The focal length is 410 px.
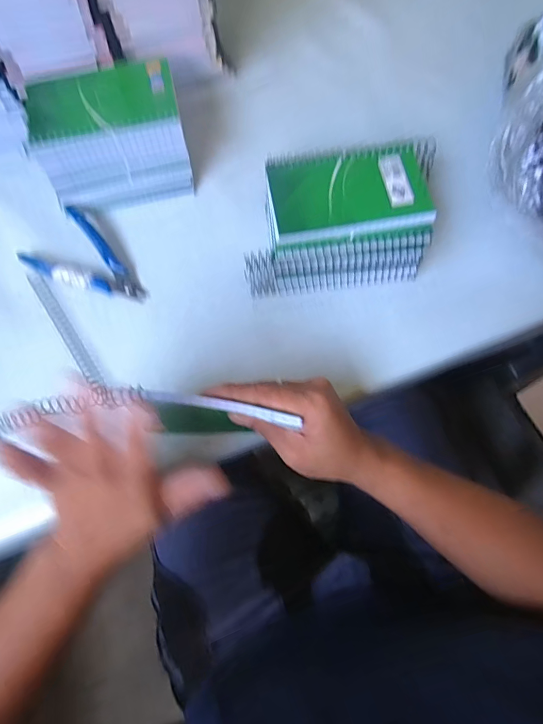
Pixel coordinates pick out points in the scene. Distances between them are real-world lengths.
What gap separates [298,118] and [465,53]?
200mm

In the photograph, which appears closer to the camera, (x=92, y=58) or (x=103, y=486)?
(x=103, y=486)

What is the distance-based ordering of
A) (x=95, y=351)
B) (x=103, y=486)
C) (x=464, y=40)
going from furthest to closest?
1. (x=464, y=40)
2. (x=95, y=351)
3. (x=103, y=486)

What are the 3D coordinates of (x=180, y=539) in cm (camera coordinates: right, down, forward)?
(-10.2, 19.8, 46.1)

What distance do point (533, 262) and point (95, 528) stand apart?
1.365 ft

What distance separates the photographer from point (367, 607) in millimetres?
365

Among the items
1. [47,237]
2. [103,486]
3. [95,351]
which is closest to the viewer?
[103,486]

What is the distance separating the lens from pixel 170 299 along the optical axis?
0.389 meters

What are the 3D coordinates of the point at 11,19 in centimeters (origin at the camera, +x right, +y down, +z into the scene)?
(-21.2, -28.0, 33.4)

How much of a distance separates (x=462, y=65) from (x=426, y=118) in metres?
0.087

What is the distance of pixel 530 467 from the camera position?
821mm

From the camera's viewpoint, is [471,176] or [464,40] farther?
[464,40]

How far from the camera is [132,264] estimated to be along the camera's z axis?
39.7cm

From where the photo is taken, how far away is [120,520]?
0.252m

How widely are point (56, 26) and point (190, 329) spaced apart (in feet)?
0.911

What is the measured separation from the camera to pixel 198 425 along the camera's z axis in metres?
0.343

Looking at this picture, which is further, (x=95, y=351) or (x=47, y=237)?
(x=47, y=237)

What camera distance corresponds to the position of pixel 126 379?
36.2 centimetres

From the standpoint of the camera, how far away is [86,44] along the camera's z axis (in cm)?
36.5

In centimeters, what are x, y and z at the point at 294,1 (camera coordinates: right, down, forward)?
(2.8, -44.8, 51.0)

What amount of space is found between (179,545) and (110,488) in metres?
0.261

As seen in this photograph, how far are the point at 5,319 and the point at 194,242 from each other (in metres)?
0.192

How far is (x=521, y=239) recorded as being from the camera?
14.63 inches
